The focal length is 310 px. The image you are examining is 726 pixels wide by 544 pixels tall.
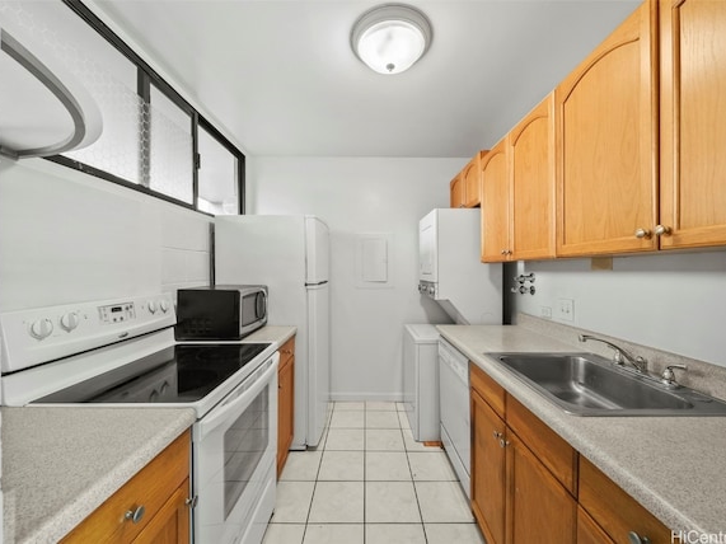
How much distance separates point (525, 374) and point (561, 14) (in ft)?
5.41

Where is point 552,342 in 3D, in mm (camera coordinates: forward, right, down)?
(1776, 1101, 409)

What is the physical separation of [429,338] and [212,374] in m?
1.56

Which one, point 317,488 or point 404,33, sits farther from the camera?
point 317,488

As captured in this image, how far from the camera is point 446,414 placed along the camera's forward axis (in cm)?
207

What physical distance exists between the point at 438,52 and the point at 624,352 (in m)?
1.66

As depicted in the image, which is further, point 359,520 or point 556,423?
point 359,520

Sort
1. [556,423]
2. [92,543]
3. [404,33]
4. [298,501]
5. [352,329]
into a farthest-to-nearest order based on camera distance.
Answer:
[352,329], [298,501], [404,33], [556,423], [92,543]

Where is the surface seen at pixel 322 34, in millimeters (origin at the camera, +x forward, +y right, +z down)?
(1499, -194, -1143)

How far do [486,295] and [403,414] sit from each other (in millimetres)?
1295

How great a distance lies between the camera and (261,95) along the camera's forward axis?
2025 millimetres

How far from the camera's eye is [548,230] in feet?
4.81

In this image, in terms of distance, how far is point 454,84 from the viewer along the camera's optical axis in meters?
1.87

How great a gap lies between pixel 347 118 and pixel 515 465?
90.7 inches

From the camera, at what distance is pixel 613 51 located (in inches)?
42.3

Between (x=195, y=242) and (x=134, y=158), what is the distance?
0.64 m

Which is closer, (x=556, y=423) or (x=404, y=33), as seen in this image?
(x=556, y=423)

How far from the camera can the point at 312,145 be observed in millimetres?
2791

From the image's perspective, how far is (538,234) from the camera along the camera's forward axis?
156cm

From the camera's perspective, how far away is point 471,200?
243 centimetres

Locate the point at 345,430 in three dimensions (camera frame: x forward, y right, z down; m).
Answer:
(2.50, -0.14, 1.27)

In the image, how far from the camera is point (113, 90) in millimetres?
1549

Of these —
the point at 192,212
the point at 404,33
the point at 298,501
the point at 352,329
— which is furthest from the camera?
the point at 352,329
